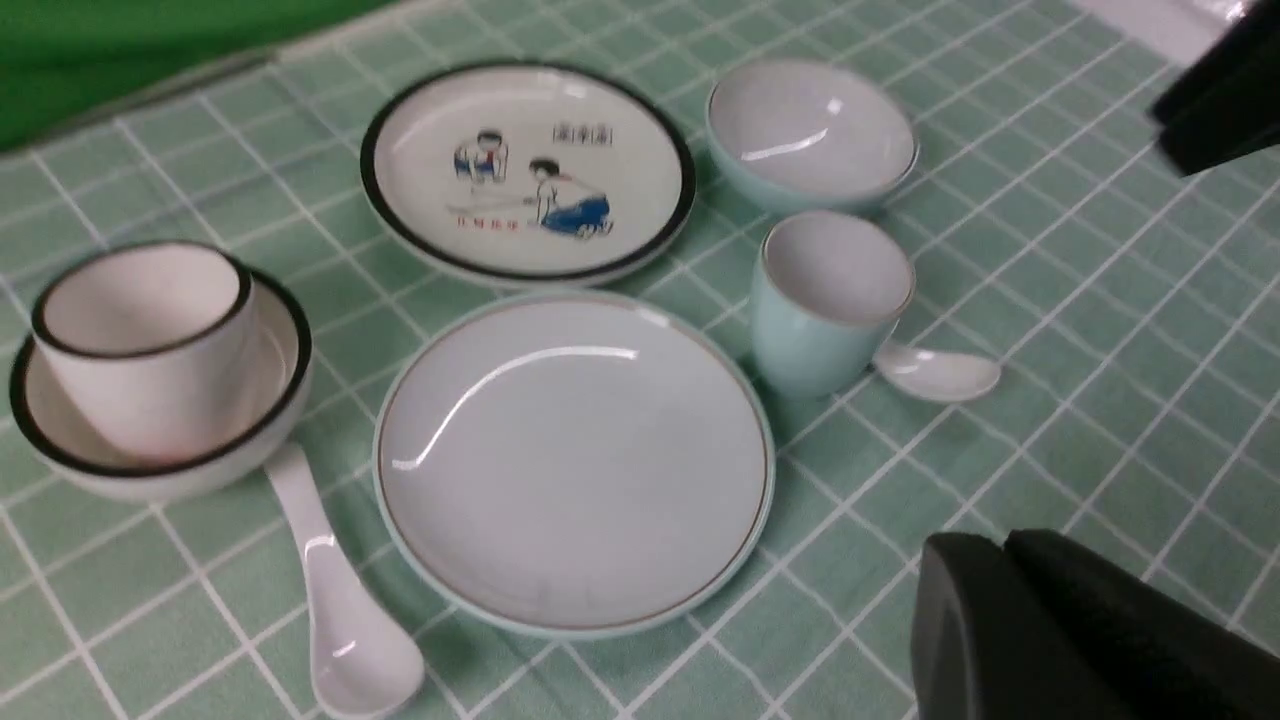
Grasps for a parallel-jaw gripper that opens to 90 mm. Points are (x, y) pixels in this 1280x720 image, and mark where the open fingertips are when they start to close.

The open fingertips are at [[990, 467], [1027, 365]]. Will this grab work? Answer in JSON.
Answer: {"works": false, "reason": "misses"}

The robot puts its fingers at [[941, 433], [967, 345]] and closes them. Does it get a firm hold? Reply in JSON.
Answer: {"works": true}

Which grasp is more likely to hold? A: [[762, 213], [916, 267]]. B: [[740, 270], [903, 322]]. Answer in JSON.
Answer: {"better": "B", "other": "slips"}

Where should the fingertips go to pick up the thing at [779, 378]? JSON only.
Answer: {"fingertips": [[735, 271], [907, 341]]}

